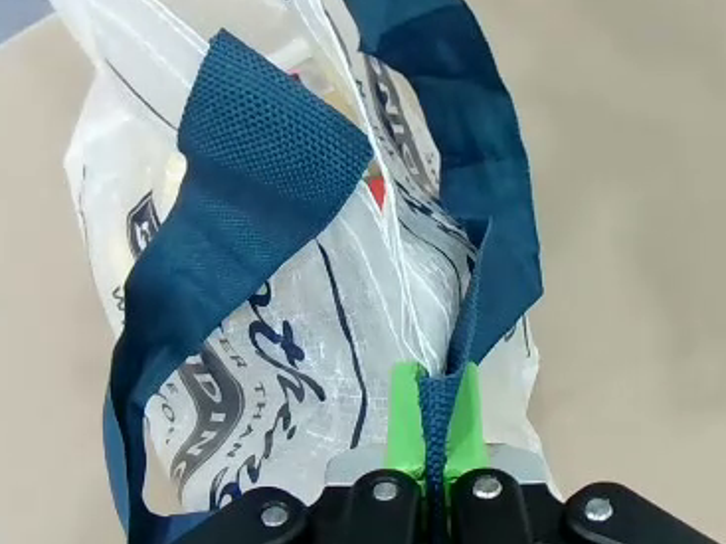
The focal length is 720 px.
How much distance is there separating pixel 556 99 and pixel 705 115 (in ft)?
0.392

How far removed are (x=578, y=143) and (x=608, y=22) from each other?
9.7 centimetres

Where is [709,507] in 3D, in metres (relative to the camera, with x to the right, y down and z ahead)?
(0.233, 0.164, 0.434)

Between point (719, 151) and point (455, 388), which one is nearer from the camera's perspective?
point (455, 388)

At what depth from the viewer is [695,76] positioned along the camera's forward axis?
0.467m

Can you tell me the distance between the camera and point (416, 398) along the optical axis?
139 millimetres

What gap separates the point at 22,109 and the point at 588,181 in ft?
1.174

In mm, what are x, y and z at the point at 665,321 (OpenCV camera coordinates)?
(198, 34, 443)

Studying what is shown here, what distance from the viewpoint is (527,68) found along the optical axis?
445 mm

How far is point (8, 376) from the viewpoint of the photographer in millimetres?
380

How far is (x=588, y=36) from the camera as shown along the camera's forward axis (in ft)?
1.495

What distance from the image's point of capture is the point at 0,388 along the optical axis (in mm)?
378

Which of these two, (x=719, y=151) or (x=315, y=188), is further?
(x=719, y=151)

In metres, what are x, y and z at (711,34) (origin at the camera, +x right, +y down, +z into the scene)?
(0.259, -0.178, 0.473)

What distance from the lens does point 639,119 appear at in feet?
1.493

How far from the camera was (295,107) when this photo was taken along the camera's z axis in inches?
5.53

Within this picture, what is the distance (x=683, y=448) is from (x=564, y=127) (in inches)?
8.99

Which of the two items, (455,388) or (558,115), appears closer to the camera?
(455,388)

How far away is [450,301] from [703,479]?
0.379m

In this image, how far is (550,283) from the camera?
432 millimetres

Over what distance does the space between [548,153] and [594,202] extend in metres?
0.044
